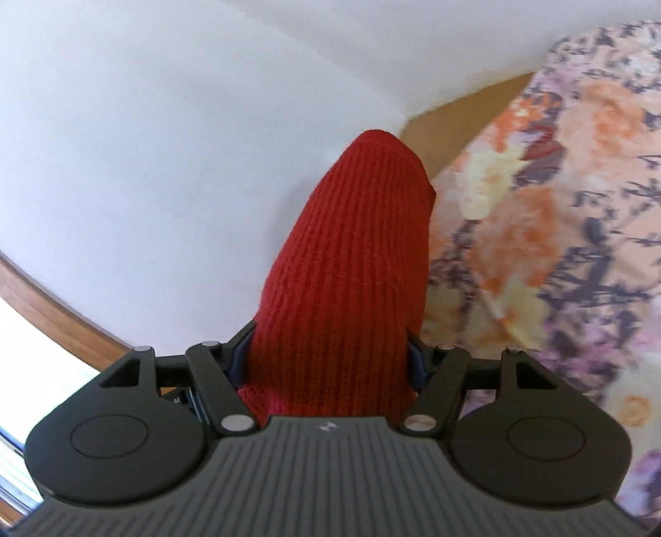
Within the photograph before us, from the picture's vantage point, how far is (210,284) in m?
0.597

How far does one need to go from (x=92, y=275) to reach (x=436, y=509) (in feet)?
2.303

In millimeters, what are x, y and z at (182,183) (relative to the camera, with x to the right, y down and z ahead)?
(-291, -149, 550)

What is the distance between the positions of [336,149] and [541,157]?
0.449 metres

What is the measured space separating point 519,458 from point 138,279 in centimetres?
66.2

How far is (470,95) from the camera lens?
1.521 feet

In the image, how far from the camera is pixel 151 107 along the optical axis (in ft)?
1.636

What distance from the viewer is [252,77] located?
0.554 metres

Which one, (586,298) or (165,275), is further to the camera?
(165,275)

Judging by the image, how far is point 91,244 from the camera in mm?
502

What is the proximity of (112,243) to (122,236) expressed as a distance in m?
0.031

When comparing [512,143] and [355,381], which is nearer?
[355,381]

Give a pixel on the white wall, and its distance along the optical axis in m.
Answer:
(173, 136), 0.527 m

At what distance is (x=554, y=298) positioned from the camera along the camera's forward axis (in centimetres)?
18.6

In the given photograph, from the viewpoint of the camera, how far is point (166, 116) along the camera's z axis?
0.514 metres

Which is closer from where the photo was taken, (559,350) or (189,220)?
(559,350)

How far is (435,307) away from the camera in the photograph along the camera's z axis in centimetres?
30.7

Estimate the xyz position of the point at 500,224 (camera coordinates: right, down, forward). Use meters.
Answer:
(0.171, -0.034, 0.275)
